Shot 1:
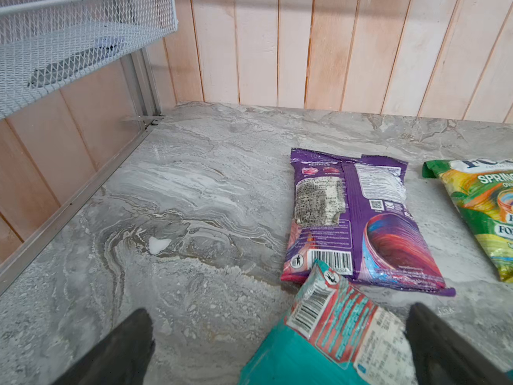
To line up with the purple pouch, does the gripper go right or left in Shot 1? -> right
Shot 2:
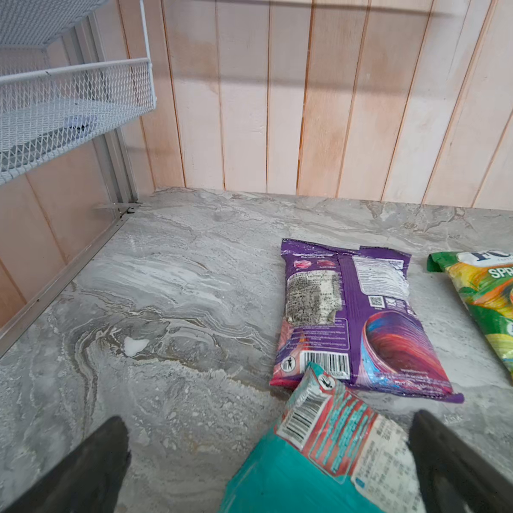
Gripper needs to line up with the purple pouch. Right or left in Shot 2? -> right
